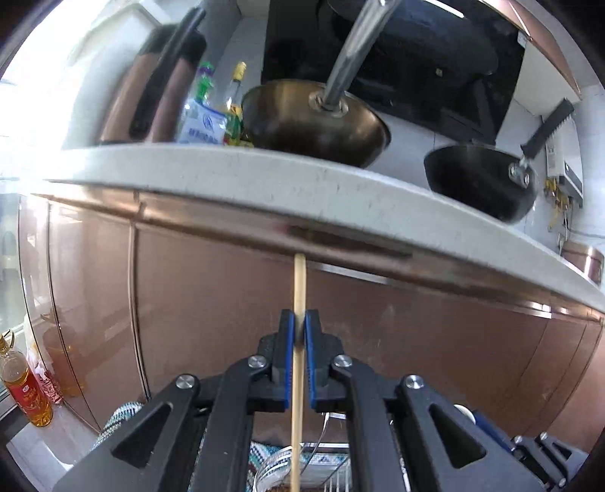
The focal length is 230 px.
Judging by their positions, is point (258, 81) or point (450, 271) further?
point (258, 81)

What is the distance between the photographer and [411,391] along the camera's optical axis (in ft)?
0.198

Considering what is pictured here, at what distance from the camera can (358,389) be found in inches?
2.53

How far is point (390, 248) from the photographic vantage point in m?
0.182

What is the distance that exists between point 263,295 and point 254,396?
0.445 feet

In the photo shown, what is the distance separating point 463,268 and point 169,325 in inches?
11.96

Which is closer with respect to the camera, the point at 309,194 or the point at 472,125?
the point at 309,194

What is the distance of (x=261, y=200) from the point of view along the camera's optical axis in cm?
17.8

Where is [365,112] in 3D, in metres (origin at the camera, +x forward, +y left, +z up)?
(0.325, -0.110, 0.237)

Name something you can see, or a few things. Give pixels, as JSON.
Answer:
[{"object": "clear utensil holder", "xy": [279, 466]}, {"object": "wooden chopstick", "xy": [299, 284]}, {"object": "oil bottle", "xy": [22, 390]}]

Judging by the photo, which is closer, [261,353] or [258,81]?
[261,353]

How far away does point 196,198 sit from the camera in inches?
7.28

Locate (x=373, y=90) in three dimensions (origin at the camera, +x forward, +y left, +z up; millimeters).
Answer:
(606, -246, 548)

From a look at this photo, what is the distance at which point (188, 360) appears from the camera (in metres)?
0.222

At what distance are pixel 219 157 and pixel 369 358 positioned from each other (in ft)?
0.755

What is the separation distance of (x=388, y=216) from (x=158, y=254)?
21.5 cm

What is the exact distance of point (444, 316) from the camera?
7.53 inches

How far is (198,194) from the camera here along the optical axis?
181 millimetres
